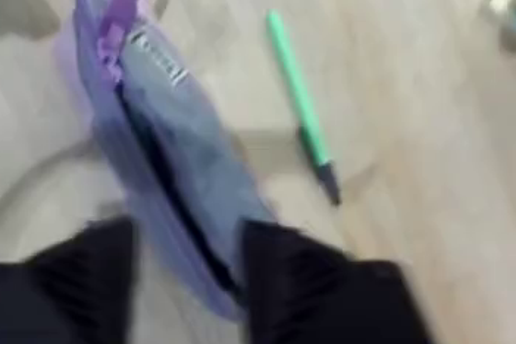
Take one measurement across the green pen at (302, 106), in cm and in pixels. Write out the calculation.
Actual span ≈ 14.5 cm
Opposite edges: (273, 10), (333, 204)
Span in pixels = sqrt((333 - 273)^2 + (204 - 10)^2) = 203 px
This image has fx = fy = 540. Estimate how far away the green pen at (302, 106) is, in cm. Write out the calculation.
Distance = focal length * actual span / span in pixels = 540 * 14.5 / 203 = 38.6 cm
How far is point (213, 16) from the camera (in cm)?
37.6
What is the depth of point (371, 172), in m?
0.40
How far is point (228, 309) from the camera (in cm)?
32.1
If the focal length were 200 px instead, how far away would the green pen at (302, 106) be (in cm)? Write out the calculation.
Distance = focal length * actual span / span in pixels = 200 * 14.5 / 203 = 14.3 cm
